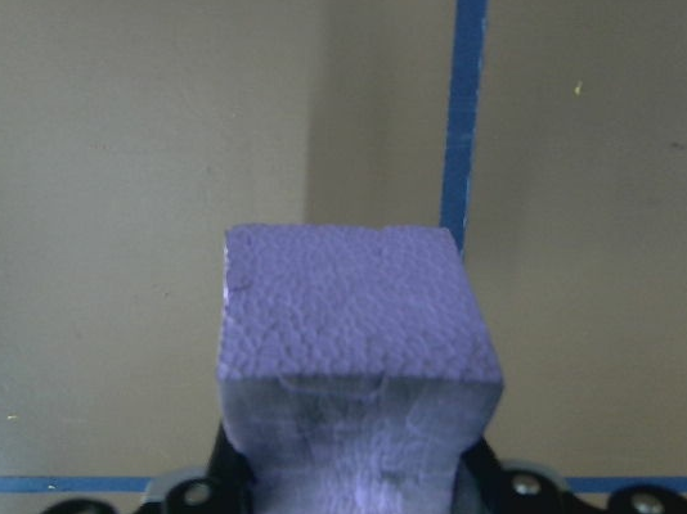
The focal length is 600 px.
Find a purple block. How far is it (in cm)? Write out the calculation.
Pixel: (359, 370)
Edge pixels: (218, 372), (499, 372)
Size in pixels = 499 - 218 = 281 px
Real size: about 6.2 cm
Distance = focal length * real size / size in pixels = 600 * 6.2 / 281 = 13.2 cm
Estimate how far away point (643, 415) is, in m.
0.256
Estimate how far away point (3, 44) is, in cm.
20.1
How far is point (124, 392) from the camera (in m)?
0.260
